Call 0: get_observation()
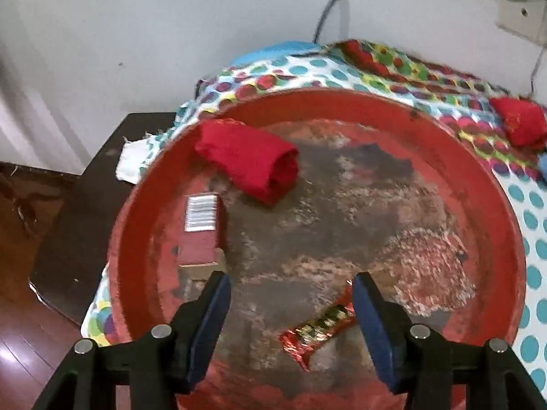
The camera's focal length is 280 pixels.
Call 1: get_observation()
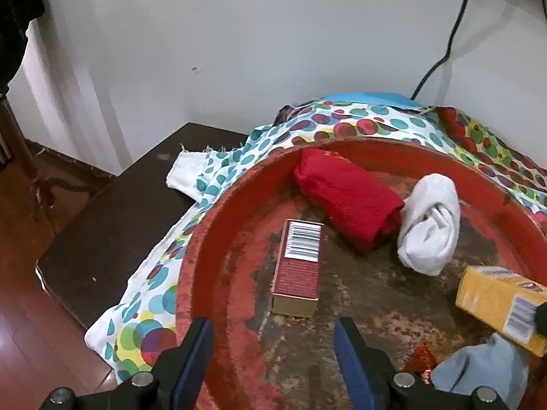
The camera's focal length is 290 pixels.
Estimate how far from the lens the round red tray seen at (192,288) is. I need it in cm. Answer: Estimated at 16.5 cm.
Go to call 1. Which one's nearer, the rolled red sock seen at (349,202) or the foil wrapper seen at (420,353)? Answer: Looks like the foil wrapper.
